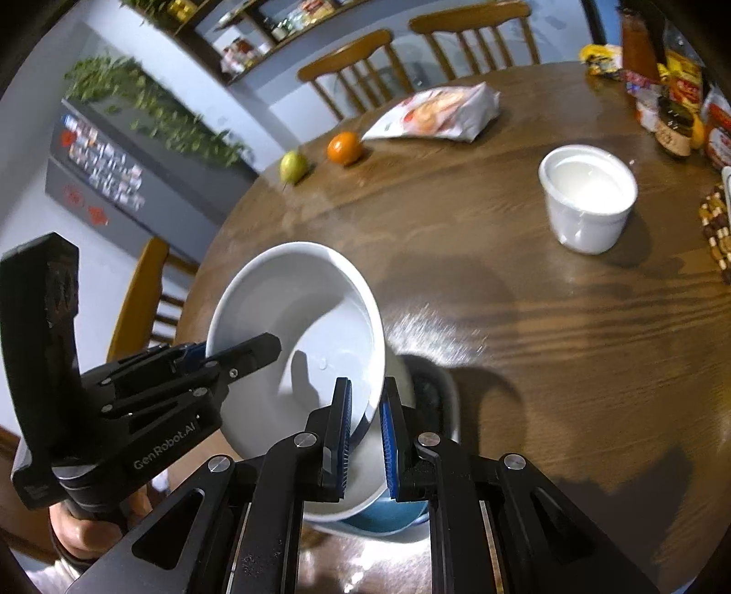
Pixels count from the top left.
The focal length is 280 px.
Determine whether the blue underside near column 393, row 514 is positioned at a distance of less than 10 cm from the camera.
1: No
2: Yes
1
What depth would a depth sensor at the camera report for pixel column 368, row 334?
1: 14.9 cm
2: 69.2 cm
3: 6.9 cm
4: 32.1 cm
1
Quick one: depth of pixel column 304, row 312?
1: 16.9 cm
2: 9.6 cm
1
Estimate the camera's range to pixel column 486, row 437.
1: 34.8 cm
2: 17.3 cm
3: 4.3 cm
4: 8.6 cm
2
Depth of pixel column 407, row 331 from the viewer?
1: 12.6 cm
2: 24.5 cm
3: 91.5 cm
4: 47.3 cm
2
